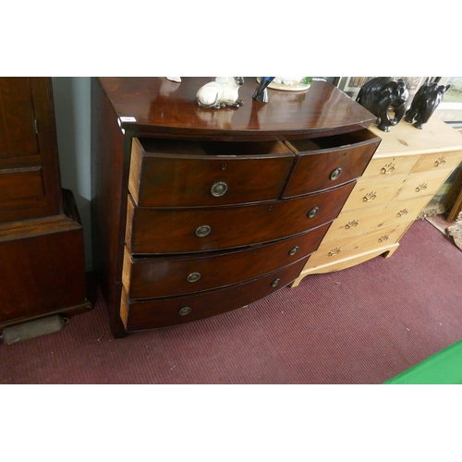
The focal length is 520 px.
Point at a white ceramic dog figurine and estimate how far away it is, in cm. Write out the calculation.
Pixel: (221, 92)
Edges: (197, 99), (243, 82)
Apparent span = √((243 − 197)² + (99 − 82)²) = 49 px
Real span ≈ 18.4 cm
Distance = focal length × real span / apparent span = 520 × 18.4 / 49 = 195.3 cm
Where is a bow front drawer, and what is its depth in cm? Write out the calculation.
Pixel: (227, 224)
Edges: (126, 237), (340, 209)
Apparent span = √((340 − 126)² + (237 − 209)²) = 216 px
Real span ≈ 88.5 cm
Distance = focal length × real span / apparent span = 520 × 88.5 / 216 = 213.1 cm
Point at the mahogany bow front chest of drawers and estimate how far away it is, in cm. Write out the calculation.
Pixel: (213, 194)
Edges: (94, 258), (369, 114)
Apparent span = √((369 − 94)² + (258 − 114)²) = 310 px
Real span ≈ 125.2 cm
Distance = focal length × real span / apparent span = 520 × 125.2 / 310 = 210.0 cm
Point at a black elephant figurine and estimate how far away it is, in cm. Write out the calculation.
Pixel: (384, 100)
Edges: (373, 78), (395, 124)
Apparent span = √((395 − 373)² + (124 − 78)²) = 51 px
Real span ≈ 26.2 cm
Distance = focal length × real span / apparent span = 520 × 26.2 / 51 = 267.1 cm
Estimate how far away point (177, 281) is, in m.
2.24
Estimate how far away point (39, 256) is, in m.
2.30
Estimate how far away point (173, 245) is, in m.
2.07
